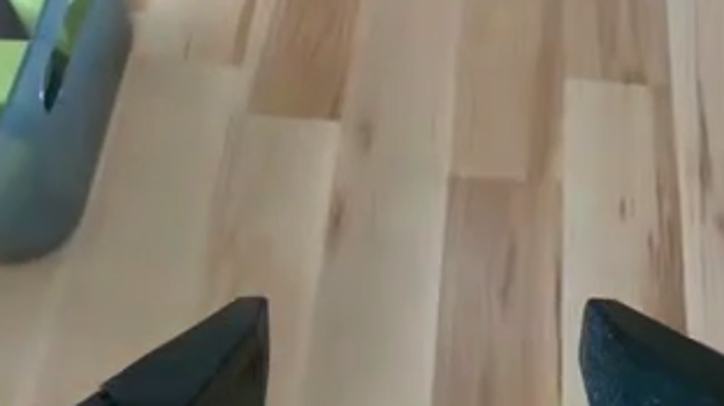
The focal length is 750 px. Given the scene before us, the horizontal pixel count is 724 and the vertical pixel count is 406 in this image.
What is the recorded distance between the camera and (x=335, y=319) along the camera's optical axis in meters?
0.270

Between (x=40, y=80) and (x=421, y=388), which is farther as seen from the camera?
(x=421, y=388)

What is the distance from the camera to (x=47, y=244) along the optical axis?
27.6 cm

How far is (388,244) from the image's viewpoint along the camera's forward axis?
0.281 metres

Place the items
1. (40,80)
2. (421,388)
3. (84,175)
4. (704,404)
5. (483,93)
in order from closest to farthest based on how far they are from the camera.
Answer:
(704,404)
(40,80)
(421,388)
(84,175)
(483,93)

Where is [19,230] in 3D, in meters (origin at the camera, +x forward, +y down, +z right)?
(0.257, 0.010, -0.117)

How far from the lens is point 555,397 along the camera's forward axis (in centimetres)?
25.7

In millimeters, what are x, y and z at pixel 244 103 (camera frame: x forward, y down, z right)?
(308, -41, -48)

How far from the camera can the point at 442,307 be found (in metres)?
0.271

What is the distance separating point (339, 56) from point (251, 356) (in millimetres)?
239

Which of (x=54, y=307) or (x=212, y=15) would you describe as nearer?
(x=54, y=307)

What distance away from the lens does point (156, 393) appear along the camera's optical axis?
7.4 cm

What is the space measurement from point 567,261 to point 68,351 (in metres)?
0.183

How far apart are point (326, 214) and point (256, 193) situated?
1.12 inches

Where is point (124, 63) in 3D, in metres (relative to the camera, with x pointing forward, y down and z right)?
(0.311, -0.057, -0.098)

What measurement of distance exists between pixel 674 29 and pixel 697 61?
1.8 centimetres

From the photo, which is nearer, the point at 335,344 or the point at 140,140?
the point at 335,344

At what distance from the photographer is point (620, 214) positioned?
28.5 centimetres

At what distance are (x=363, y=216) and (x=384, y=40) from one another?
0.269ft

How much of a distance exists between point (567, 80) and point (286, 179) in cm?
12.3

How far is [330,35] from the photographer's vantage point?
32.1cm

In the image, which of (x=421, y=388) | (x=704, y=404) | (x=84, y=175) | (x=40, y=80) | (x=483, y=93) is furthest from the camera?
(x=483, y=93)

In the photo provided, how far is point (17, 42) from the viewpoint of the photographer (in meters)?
0.294
